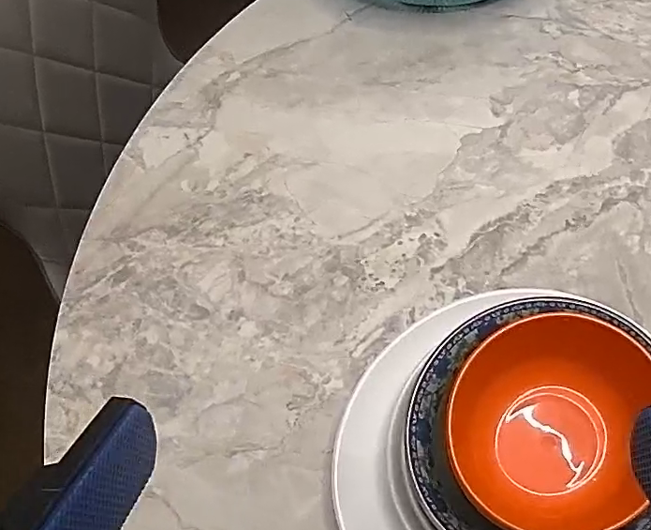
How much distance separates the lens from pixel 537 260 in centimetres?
38.5

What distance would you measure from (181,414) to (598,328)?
0.262m

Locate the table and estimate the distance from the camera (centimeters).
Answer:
(505, 128), 45.2 centimeters

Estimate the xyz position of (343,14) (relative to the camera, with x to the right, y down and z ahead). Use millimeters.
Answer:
(14, -261, 565)

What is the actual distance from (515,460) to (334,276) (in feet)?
0.605

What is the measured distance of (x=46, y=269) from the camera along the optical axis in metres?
0.701

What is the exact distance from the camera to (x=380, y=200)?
1.417 ft

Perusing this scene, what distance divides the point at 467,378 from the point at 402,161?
22.7cm

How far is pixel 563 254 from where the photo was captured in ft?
1.263

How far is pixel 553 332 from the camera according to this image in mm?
274

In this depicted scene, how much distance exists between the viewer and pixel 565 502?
0.252 m

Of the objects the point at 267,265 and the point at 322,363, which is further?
the point at 267,265

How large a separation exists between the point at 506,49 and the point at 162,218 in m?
0.349

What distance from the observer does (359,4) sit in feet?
1.877

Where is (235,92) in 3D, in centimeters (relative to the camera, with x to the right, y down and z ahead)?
(-8.7, -16.0, 52.1)

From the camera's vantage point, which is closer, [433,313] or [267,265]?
[433,313]

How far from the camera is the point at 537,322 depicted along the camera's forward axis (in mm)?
271

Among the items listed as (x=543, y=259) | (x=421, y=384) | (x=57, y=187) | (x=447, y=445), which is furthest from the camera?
(x=57, y=187)
